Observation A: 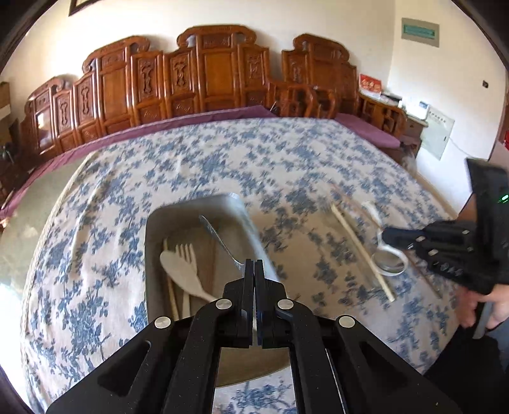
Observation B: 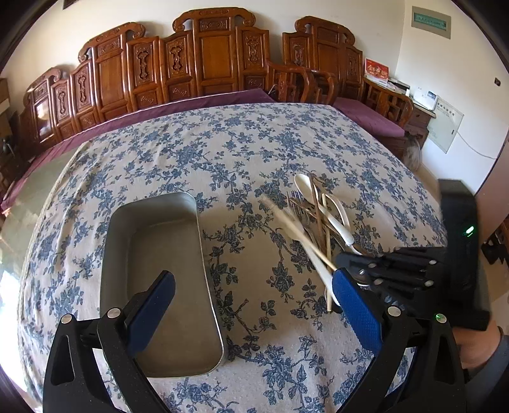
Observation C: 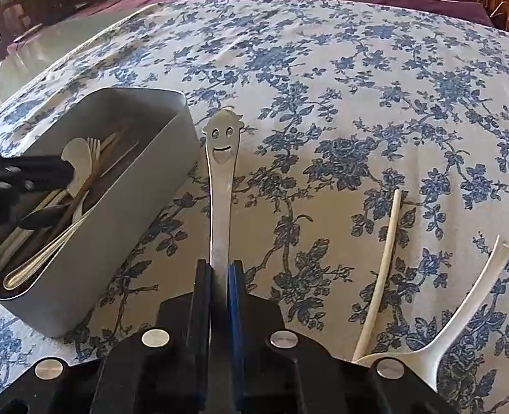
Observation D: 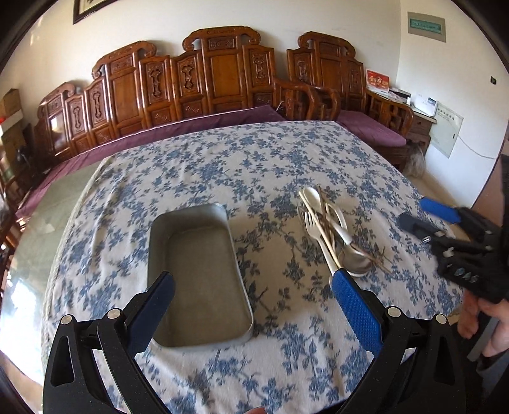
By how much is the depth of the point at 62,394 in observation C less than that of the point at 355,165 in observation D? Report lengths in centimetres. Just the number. 42.8
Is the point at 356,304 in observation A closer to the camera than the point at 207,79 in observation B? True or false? True
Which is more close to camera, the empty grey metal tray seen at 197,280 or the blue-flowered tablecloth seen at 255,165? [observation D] empty grey metal tray
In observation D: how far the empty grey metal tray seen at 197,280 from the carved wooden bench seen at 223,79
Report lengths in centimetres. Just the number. 127.1
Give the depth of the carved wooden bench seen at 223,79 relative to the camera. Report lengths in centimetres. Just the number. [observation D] 104.9
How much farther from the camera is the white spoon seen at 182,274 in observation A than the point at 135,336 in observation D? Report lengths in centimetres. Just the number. 14.1
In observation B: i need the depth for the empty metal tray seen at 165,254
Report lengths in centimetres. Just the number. 23.6
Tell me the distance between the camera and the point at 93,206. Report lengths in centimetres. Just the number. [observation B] 28.6
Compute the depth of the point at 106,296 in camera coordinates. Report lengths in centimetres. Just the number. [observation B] 14.9
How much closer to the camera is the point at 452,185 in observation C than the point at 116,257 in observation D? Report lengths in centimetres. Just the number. 6.0
